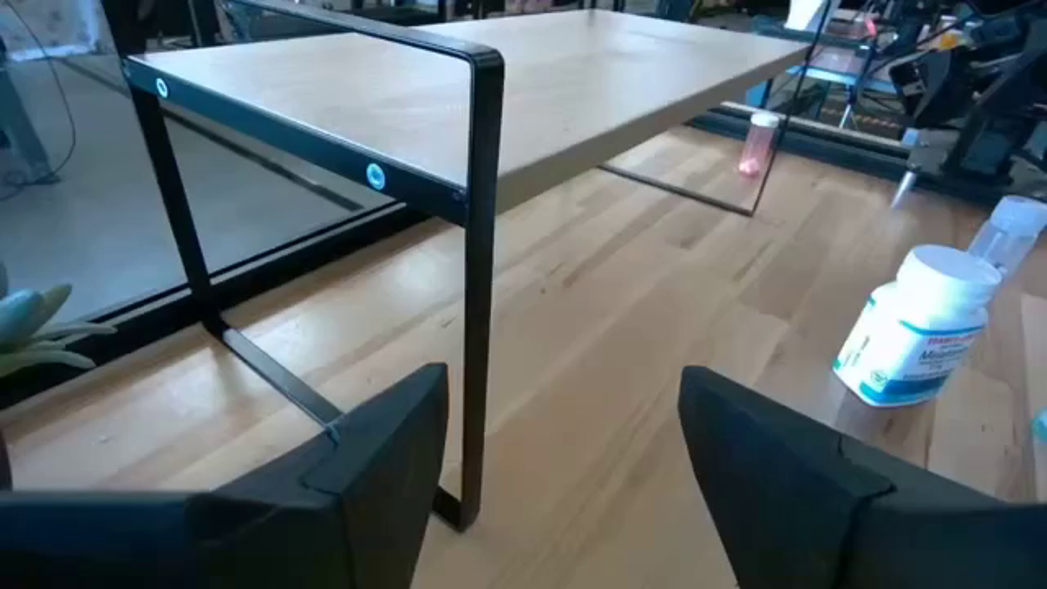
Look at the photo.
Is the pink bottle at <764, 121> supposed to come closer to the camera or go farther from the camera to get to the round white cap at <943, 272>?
closer
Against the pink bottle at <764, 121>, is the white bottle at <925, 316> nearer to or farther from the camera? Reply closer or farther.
closer
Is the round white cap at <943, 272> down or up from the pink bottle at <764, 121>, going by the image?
down
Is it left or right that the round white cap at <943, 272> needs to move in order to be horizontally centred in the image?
left
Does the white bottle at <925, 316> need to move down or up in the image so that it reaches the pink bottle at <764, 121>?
up
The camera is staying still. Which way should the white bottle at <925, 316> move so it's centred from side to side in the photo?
left
